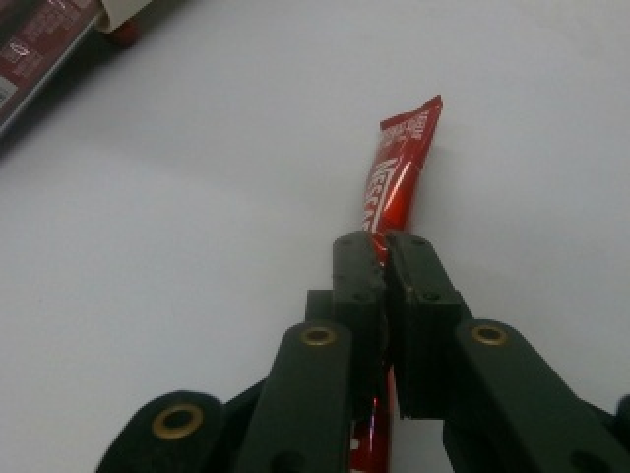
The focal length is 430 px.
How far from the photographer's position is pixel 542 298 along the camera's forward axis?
5.14 inches

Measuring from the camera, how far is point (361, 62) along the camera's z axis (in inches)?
8.08

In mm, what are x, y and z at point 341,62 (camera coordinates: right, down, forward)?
(13, -84, 206)

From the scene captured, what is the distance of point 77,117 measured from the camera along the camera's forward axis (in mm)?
195

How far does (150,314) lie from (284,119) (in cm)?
9.7

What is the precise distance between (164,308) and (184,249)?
2.2cm

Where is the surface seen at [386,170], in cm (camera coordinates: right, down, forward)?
(2.4, -2.2, 14.0)

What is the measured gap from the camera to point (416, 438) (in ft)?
0.344

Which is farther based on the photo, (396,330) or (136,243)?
(136,243)

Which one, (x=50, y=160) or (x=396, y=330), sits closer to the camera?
(x=396, y=330)

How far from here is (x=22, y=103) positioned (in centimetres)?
17.7

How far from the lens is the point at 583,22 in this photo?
0.214m

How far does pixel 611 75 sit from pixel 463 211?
0.112 m

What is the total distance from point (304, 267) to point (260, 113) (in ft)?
0.266

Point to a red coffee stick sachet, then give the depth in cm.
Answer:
(404, 166), 13.4 cm

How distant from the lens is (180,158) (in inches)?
6.91

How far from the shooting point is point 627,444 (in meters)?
0.052

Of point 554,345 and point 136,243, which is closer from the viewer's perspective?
point 554,345
